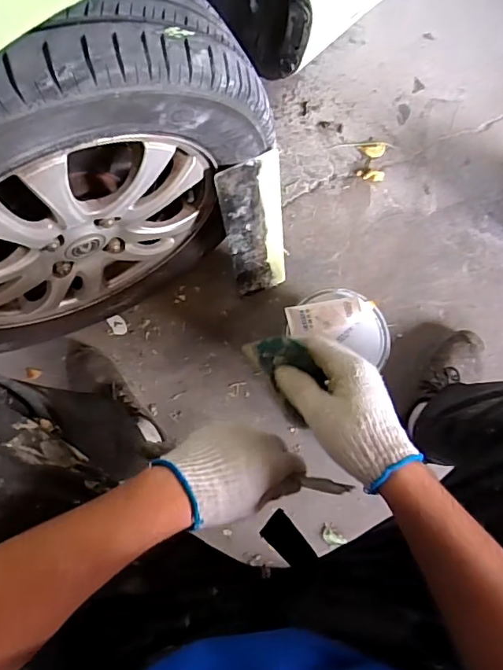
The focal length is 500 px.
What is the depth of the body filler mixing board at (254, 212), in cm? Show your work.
Edges: (246, 160), (271, 288)
True size ≈ 19.5 cm
Apparent size = √((271 - 246)² + (288 - 160)²) = 130 px
Depth = focal length · true size / apparent size = 500 · 19.5 / 130 = 75.0 cm
